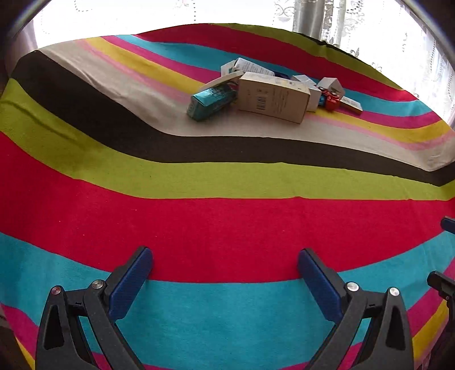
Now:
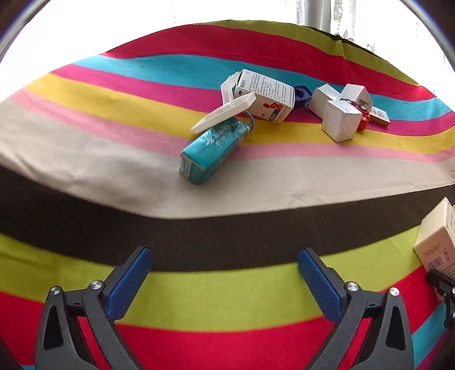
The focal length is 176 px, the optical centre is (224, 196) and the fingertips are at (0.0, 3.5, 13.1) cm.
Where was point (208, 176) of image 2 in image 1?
[207, 115]
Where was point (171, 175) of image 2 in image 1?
[181, 113]
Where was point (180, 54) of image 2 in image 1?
[194, 44]
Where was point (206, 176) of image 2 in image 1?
[205, 115]
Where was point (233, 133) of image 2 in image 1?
[227, 92]
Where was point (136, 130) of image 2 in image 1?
[160, 84]
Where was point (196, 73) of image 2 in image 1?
[205, 59]
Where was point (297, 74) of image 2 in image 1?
[283, 68]
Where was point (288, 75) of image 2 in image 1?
[274, 67]
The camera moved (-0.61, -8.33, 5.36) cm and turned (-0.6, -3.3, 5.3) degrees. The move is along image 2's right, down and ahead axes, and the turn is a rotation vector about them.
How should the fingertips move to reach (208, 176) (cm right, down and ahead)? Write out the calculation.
Match in image 1: (207, 115)
Lens distortion: too large to triangulate
Depth by eye ~ 14.5 cm
Right of the camera = (x - centre x) * depth / focal length = (208 - 224) * 14.5 / 176 = -1.3 cm
Down from the camera = (y - centre y) * depth / focal length = (176 - 196) * 14.5 / 176 = -1.6 cm
From the fingertips = (right, down, depth) - fingertips = (-1.3, -1.6, 14.5) - (0.0, 3.5, 13.1) = (-1.3, -5.1, 1.4) cm
Between the fingers? no
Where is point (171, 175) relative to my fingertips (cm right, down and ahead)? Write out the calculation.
Match in image 1: (181, 113)
Lens distortion: too large to triangulate
Depth by eye ~ 14.8 cm
Right of the camera = (x - centre x) * depth / focal length = (171 - 224) * 14.8 / 176 = -4.5 cm
Down from the camera = (y - centre y) * depth / focal length = (175 - 196) * 14.8 / 176 = -1.8 cm
From the fingertips = (right, down, depth) - fingertips = (-4.5, -1.8, 14.8) - (0.0, 3.5, 13.1) = (-4.5, -5.3, 1.7) cm
Between the fingers? no
